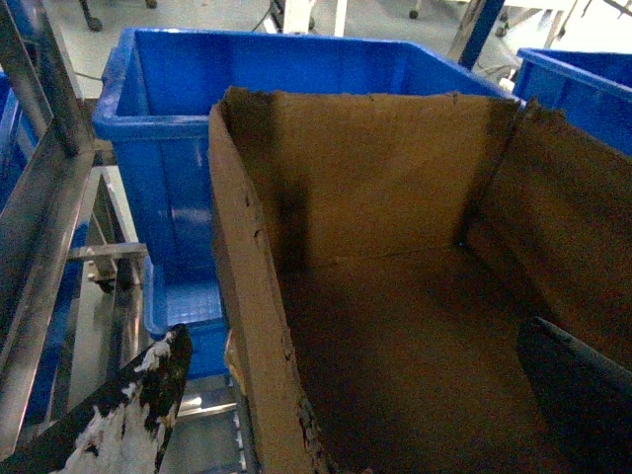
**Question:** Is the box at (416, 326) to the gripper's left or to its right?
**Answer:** Right for the box at (416, 326).

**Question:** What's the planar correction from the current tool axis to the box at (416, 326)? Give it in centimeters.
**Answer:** It's 8.7 cm right and 21.1 cm down in the gripper's frame.

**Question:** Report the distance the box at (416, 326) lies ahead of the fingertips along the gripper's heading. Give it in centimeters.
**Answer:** That'd be 23.4 cm.

